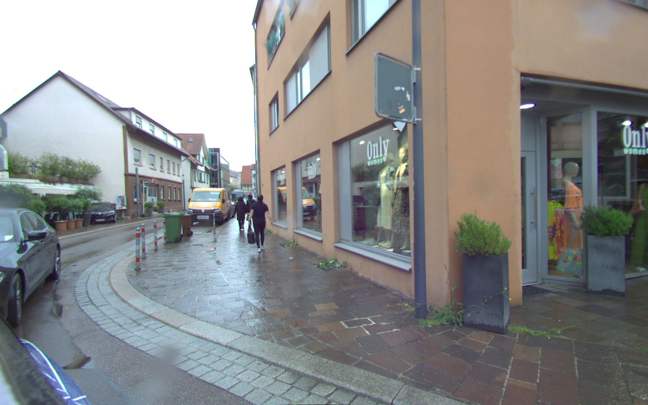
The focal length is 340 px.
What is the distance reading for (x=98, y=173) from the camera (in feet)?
84.9

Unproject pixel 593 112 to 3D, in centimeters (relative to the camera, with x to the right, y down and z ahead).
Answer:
(400, -126, 490)

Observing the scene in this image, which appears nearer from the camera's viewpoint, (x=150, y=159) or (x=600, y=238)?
(x=600, y=238)

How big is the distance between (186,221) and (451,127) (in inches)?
507

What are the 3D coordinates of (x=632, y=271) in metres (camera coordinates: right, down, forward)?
(4.08, 0.89, 4.38)

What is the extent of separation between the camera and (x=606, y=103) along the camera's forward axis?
4.91 metres

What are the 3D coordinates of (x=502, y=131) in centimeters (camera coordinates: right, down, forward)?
(225, -83, 412)

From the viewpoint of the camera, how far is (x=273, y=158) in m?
14.2

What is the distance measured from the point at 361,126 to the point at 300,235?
4970 millimetres

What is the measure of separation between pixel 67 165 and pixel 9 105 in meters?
7.58

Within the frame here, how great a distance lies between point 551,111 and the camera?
5.23 metres

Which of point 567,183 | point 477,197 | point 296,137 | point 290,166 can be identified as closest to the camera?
point 477,197

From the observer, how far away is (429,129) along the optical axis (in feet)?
13.4

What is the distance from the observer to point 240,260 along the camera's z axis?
16.5 meters

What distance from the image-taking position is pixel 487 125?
4.04 meters

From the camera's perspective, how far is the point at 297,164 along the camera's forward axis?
36.2 ft

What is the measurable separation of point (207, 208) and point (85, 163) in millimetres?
12283

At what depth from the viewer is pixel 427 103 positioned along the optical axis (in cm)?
400

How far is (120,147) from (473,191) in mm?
28741

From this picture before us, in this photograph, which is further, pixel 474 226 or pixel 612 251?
pixel 612 251

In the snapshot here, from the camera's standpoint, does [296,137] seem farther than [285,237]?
No

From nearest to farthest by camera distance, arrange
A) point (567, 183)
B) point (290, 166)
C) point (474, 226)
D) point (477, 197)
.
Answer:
point (474, 226), point (477, 197), point (567, 183), point (290, 166)

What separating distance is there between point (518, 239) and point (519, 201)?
902mm
